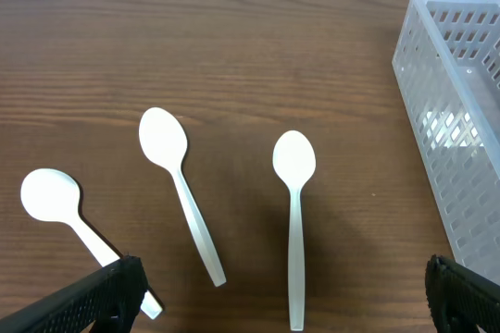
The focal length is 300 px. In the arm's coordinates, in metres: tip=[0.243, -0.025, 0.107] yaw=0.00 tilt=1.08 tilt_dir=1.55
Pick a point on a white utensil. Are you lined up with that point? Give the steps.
White utensil: at (163, 139)
Where the gripper would land if lowered straight down: (270, 327)
Error right in the image ≈ -0.099 m
Error up in the image ≈ 0.146 m
Image right, in the arm's axes = (cos(yaw), sin(yaw)) = (cos(0.00), sin(0.00)) = (1.000, 0.000)
Image up, in the arm's axes = (-sin(yaw), cos(yaw)) = (0.000, 1.000)
Move = error right * image right + error up * image up = -0.099 * (1.000, 0.000) + 0.146 * (0.000, 1.000) = (-0.099, 0.146) m
Goal = tip + move = (0.243, -0.025) + (-0.099, 0.146) = (0.144, 0.121) m
Length of the move = sqrt((-0.099)^2 + 0.146^2) = 0.176 m
Lined up (within 0.02 m)? 0.176 >= 0.02, so no
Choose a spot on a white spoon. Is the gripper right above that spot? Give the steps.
White spoon: at (50, 190)
Where the gripper would land if lowered straight down: (270, 327)
Error right in the image ≈ -0.179 m
Error up in the image ≈ 0.094 m
Image right, in the arm's axes = (cos(yaw), sin(yaw)) = (cos(0.00), sin(0.00)) = (1.000, 0.000)
Image up, in the arm's axes = (-sin(yaw), cos(yaw)) = (0.000, 1.000)
Move = error right * image right + error up * image up = -0.179 * (1.000, 0.000) + 0.094 * (0.000, 1.000) = (-0.179, 0.094) m
Goal = tip + move = (0.243, -0.025) + (-0.179, 0.094) = (0.064, 0.069) m
Length of the move = sqrt((-0.179)^2 + 0.094^2) = 0.202 m
Lined up (within 0.02 m)? 0.202 >= 0.02, so no
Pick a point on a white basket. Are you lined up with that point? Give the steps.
White basket: at (484, 65)
Where the gripper would land if lowered straight down: (270, 327)
Error right in the image ≈ 0.236 m
Error up in the image ≈ 0.267 m
Image right, in the arm's axes = (cos(yaw), sin(yaw)) = (cos(0.00), sin(0.00)) = (1.000, 0.000)
Image up, in the arm's axes = (-sin(yaw), cos(yaw)) = (0.000, 1.000)
Move = error right * image right + error up * image up = 0.236 * (1.000, 0.000) + 0.267 * (0.000, 1.000) = (0.236, 0.267) m
Goal = tip + move = (0.243, -0.025) + (0.236, 0.267) = (0.479, 0.242) m
Length of the move = sqrt(0.236^2 + 0.267^2) = 0.356 m
Lined up (within 0.02 m)? 0.356 >= 0.02, so no
